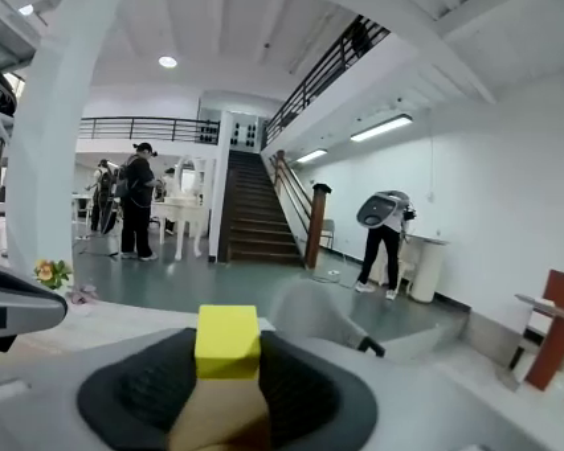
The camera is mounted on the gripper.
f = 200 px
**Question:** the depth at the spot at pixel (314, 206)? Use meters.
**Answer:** 3.030

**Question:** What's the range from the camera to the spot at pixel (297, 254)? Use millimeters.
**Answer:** 3284

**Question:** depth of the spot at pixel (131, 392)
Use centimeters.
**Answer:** 4.0

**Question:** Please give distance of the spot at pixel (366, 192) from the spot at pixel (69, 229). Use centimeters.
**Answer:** 401.0

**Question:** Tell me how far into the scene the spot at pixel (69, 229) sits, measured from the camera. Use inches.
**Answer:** 24.6

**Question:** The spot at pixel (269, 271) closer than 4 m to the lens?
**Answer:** yes

